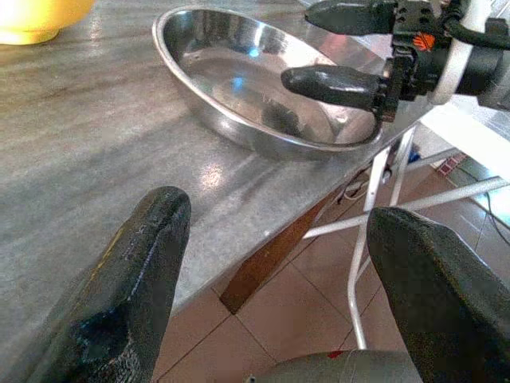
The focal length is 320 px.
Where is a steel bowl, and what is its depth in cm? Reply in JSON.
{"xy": [229, 57], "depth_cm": 25.0}
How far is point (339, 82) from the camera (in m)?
0.21
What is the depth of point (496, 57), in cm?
18.3
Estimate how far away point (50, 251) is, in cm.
11.3
